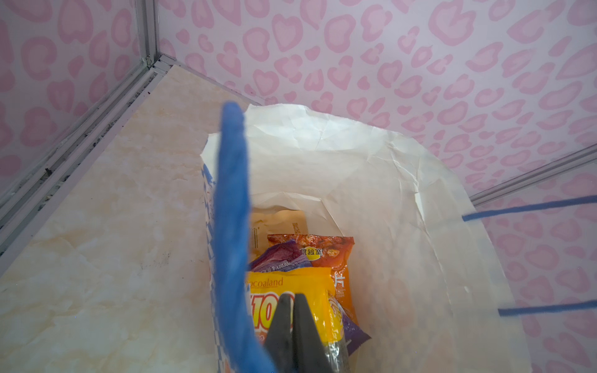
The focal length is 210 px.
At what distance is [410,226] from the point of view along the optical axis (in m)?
0.25

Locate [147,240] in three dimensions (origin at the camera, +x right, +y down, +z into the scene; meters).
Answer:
(-0.237, 0.084, 0.345)

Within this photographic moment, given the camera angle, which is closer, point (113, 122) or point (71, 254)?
point (71, 254)

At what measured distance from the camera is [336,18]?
0.46 metres

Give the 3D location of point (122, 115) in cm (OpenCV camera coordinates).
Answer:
(-35.2, -13.9, 43.6)

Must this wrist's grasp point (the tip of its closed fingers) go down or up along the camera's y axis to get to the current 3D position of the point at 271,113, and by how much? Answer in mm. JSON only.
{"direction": "up", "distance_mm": 112}

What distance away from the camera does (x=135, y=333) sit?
0.29m

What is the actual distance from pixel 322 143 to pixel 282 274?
0.455 feet

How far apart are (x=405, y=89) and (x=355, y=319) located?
1.750 feet

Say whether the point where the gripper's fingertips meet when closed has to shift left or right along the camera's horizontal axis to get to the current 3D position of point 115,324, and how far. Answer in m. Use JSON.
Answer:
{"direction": "left", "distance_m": 0.240}

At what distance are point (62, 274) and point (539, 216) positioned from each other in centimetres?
118.5

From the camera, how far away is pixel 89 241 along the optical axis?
312mm

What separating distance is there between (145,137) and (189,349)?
36.3cm

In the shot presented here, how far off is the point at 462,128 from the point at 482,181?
285 mm

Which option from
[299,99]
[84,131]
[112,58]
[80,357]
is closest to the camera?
[80,357]

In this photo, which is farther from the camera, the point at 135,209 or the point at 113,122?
the point at 113,122

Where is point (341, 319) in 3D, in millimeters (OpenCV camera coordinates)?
(52, 129, 216)

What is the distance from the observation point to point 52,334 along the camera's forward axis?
25.9 cm

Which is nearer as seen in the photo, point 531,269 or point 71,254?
point 71,254

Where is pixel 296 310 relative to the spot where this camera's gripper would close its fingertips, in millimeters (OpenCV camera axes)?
(3, -6, -13)

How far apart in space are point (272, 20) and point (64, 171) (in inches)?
19.29

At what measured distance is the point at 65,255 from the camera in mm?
294

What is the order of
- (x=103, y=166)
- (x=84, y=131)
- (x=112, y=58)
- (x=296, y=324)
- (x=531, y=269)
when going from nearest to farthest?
(x=296, y=324) < (x=103, y=166) < (x=84, y=131) < (x=112, y=58) < (x=531, y=269)

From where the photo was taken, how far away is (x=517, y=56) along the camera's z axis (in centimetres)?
47.0

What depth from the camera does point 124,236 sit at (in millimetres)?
333

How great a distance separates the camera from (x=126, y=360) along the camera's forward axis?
10.87 inches

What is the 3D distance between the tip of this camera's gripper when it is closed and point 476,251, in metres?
0.20
